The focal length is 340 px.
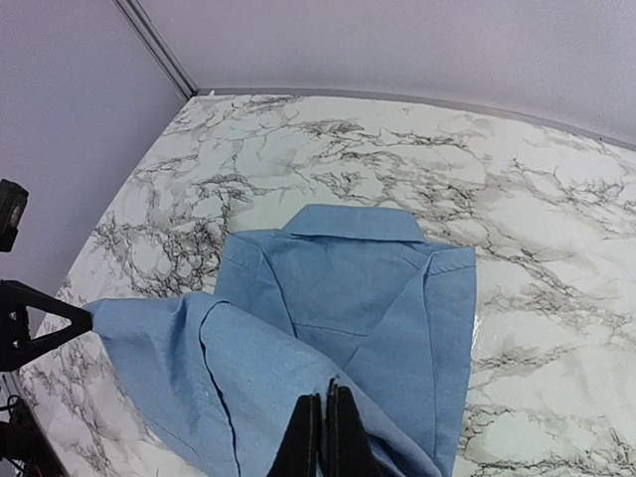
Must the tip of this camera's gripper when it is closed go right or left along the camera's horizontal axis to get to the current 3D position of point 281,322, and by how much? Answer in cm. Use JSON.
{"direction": "left", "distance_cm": 2.9}

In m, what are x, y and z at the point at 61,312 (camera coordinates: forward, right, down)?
(0.207, -0.187, 0.057)

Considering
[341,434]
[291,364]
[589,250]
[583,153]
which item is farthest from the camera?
[583,153]

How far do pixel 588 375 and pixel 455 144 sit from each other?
0.985 feet

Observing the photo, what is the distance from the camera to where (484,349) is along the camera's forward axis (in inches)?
10.53

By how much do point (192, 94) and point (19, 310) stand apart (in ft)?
2.191

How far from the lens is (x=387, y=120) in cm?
44.7

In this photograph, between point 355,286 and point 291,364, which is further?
point 355,286

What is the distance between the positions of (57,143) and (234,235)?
44.0 cm

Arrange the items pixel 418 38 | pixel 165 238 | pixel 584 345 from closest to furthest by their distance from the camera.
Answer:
pixel 584 345 → pixel 418 38 → pixel 165 238

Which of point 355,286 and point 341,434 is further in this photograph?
point 355,286

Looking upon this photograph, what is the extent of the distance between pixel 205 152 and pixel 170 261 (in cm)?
20.5

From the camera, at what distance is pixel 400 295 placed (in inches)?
12.04

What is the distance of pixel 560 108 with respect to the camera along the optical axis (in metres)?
0.341

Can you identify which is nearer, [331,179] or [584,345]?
[584,345]

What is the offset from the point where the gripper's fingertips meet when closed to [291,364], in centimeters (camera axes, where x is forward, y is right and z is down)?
(3.1, -0.8, -0.3)

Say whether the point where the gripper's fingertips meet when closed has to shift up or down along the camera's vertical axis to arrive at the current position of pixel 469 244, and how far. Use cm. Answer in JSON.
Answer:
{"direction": "up", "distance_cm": 4.3}

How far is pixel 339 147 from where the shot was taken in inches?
17.72

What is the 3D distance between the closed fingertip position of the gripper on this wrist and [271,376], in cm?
3.8

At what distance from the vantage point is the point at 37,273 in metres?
0.524

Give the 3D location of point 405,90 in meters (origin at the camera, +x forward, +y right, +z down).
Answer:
(0.464, 0.142, -0.215)

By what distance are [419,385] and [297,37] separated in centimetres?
49.2

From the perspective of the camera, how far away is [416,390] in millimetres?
259

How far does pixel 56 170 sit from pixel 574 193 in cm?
81.8

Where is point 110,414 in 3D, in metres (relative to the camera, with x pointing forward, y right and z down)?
(0.355, -0.261, 0.234)

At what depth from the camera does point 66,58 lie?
1.556ft

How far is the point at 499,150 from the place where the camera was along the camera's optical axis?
363mm
